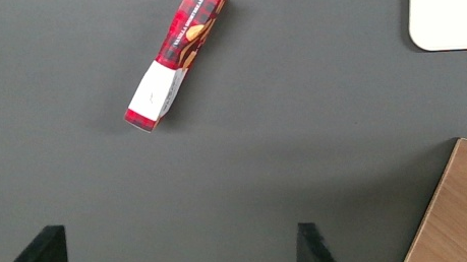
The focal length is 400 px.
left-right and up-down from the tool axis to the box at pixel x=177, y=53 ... Left 2.7 cm and up 5.4 cm.
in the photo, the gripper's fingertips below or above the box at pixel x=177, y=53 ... Below.
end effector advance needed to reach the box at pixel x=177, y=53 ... 37.9 cm.
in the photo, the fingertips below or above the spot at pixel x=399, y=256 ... Above.
